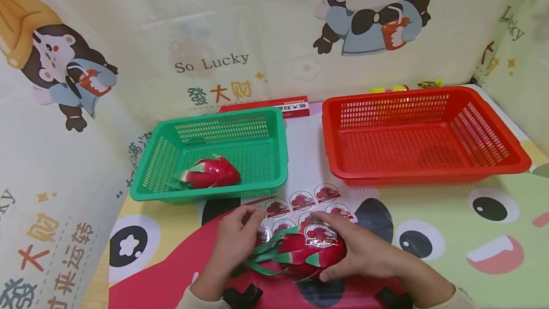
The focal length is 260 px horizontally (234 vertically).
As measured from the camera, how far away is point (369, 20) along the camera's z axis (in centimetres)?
62.7

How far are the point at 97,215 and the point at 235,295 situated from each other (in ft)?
1.67

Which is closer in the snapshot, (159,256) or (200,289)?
(200,289)

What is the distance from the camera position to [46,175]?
0.58 metres

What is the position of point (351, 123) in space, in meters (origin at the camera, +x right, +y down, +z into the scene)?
(0.208, -0.094, 0.703)

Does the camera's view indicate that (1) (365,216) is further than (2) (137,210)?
No

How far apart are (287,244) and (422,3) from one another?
2.220 ft

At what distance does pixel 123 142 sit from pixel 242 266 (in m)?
0.63

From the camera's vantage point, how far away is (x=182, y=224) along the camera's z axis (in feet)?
1.97

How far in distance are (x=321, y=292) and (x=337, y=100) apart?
1.504ft

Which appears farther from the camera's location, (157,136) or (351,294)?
(157,136)

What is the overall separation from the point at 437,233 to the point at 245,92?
2.050 feet

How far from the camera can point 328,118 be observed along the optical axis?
60.8 cm

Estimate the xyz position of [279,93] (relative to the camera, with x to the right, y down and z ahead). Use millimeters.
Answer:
(15, -214, 805)

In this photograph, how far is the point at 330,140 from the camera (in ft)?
1.85

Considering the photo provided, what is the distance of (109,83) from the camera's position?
744mm

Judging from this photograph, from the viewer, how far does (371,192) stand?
584mm

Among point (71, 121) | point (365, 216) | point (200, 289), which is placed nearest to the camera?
point (200, 289)

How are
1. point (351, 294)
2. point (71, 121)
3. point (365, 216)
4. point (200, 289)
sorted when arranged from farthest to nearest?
1. point (71, 121)
2. point (365, 216)
3. point (351, 294)
4. point (200, 289)

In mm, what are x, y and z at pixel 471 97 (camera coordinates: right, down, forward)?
(441, -142, 585)

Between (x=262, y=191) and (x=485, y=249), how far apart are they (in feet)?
1.42

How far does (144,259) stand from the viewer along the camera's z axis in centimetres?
55.9

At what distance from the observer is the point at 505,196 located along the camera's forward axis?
52.9 cm
